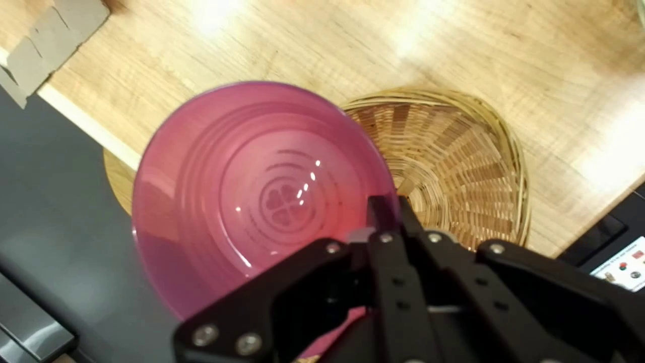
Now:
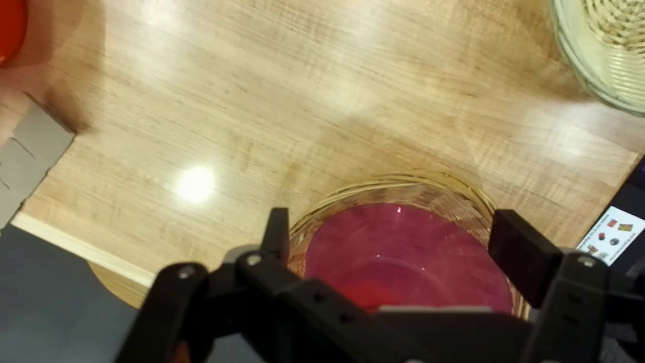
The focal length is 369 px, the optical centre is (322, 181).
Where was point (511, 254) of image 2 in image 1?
on the gripper
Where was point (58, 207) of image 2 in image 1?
[82, 85]
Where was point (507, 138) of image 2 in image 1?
[543, 91]
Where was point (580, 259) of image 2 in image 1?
on the gripper
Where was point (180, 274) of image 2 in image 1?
on the gripper
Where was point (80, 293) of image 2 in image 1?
[98, 214]
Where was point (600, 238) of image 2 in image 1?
[621, 267]
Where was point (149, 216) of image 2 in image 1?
[164, 110]
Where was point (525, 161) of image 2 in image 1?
[558, 120]
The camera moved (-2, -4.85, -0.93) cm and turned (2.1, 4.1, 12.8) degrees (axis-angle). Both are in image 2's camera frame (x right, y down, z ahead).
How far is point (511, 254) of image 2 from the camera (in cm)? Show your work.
In image 1: it moves with the camera, so can't triangulate
Depth: about 14.3 cm
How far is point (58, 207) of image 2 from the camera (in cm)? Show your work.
In image 1: (82, 85)
Lens distortion: small
With the camera's turn undone = (82, 85) rotated by (-2.1, -4.1, -12.8) degrees = (30, 155)
Shift in y = 155 - 207 = -52 px
Pixels from centre = 155 - 181 = -26 px
Depth = (focal length * move down - pixels from centre * move ahead) / shift = (369 * (-4.85) - (-26) * (-0.93)) / (-52) = (-1789.65 - 24.18) / (-52) = -1813.83 / (-52) = 34.9 cm
